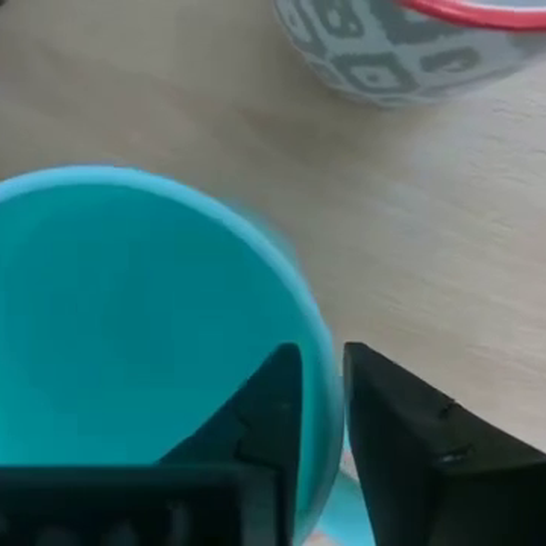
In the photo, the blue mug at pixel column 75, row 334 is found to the left of the gripper.
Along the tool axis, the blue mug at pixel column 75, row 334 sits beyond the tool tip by 3.3 centimeters.
